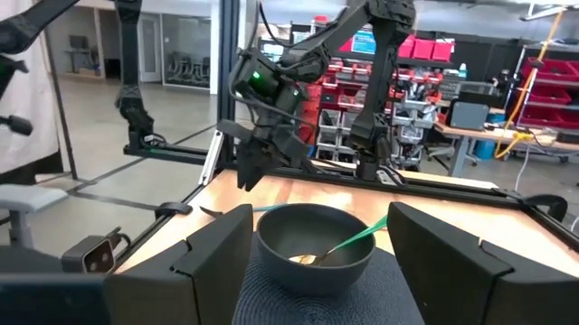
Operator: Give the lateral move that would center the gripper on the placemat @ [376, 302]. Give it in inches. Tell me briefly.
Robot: Looks like 3.8 in to the right.
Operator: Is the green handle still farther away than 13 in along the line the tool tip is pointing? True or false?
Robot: False
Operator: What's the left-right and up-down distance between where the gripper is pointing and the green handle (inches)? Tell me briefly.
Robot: Adjust 4.1 in to the right and 6.0 in down.
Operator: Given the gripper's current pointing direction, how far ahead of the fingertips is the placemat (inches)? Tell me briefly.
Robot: Close to 7.3 in.
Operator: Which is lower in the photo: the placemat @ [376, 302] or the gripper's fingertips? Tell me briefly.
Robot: In the photo, the placemat @ [376, 302] appears lower than the gripper's fingertips.
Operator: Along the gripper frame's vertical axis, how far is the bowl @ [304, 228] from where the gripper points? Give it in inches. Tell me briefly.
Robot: Move the gripper 7.4 in down.
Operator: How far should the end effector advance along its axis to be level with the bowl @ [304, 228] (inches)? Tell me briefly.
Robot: 11.0 in from the fingertips.
